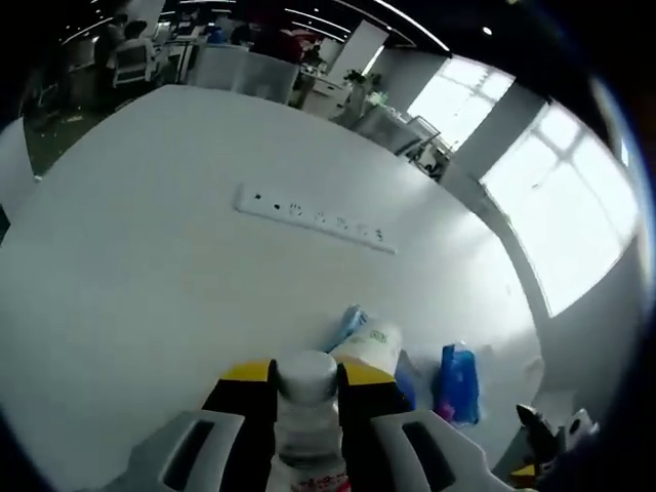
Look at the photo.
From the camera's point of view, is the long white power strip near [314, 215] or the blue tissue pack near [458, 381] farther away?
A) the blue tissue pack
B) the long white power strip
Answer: B)
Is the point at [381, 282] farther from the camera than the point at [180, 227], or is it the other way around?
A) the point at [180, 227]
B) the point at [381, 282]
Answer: B)
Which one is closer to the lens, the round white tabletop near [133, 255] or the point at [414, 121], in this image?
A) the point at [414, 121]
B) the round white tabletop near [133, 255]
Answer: B)
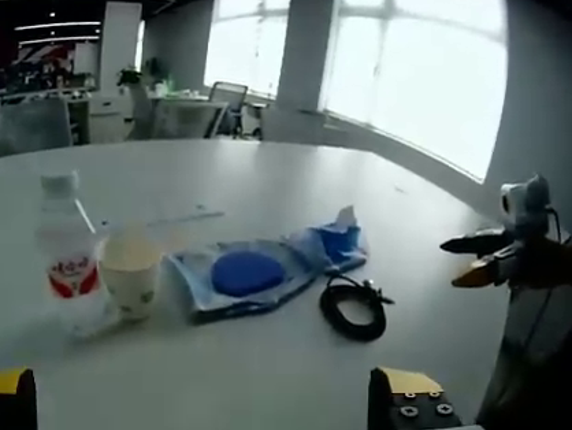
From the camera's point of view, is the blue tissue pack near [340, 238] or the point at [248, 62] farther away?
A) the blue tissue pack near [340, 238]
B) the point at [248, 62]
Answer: B)
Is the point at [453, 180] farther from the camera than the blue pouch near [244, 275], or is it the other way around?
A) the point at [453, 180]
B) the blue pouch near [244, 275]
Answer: A)
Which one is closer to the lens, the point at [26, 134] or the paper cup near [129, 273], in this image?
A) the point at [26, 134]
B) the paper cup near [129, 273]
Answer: B)
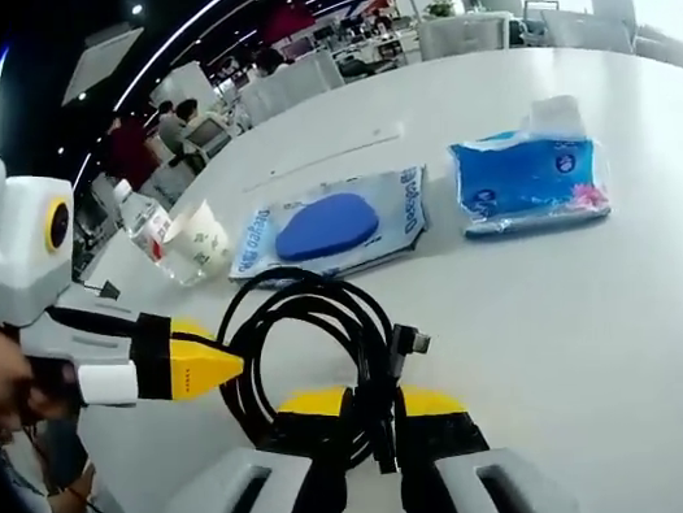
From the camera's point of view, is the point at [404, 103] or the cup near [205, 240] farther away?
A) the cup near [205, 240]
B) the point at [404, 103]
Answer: B)
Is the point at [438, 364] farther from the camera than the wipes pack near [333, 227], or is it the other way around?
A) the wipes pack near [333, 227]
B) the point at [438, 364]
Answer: A)
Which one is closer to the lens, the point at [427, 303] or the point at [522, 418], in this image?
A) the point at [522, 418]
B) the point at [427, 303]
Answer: A)
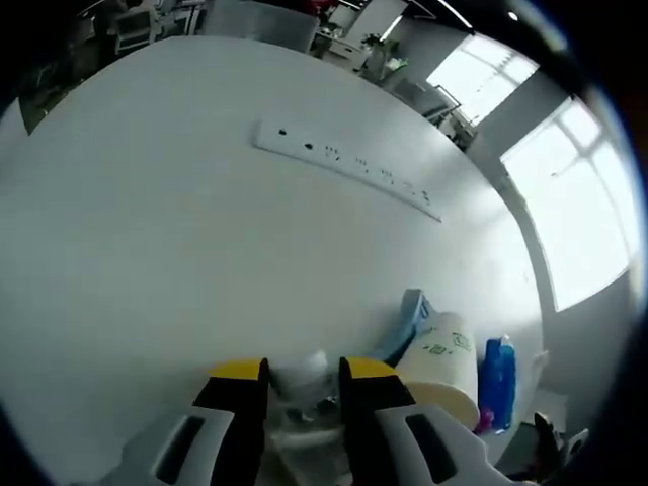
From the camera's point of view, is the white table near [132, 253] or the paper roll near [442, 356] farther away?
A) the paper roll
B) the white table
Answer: B)
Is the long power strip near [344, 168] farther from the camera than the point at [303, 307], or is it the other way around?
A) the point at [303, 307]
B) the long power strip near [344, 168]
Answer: B)
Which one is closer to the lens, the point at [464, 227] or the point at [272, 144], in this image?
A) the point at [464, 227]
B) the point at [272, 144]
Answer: B)
